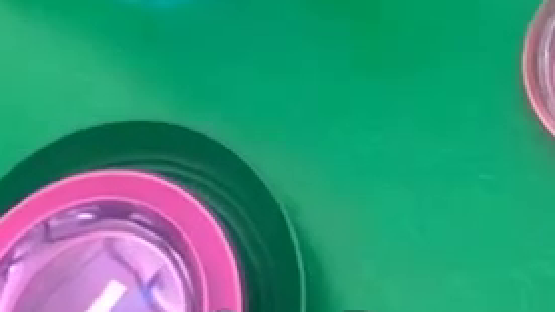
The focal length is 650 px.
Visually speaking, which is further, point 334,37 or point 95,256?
point 334,37

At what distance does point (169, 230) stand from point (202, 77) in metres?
0.129

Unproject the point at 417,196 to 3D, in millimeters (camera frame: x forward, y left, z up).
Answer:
(376, -78, -23)

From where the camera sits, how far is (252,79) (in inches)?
17.41

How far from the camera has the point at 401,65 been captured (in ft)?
1.367

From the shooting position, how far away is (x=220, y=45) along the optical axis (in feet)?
1.518

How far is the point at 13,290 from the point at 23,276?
1.0 centimetres

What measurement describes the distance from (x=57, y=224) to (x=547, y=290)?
0.275 metres

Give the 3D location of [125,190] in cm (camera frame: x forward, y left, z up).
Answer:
(38.3, 9.0, -2.0)

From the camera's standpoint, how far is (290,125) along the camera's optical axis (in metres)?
0.418

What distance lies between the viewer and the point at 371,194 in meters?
0.383

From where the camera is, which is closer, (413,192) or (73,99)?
(413,192)

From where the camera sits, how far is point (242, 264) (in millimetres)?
345

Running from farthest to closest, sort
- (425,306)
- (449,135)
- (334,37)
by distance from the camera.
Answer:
(334,37) > (449,135) > (425,306)

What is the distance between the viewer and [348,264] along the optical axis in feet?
1.207

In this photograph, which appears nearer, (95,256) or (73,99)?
(95,256)

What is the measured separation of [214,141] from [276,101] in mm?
63

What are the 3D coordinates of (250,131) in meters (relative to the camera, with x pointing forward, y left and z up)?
(0.425, 0.018, 0.015)

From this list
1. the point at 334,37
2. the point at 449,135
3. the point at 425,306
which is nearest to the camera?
the point at 425,306

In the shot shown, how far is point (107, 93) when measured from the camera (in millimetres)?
471

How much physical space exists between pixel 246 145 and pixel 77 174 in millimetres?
107

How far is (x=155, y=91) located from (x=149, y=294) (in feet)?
0.520

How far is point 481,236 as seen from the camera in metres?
0.356
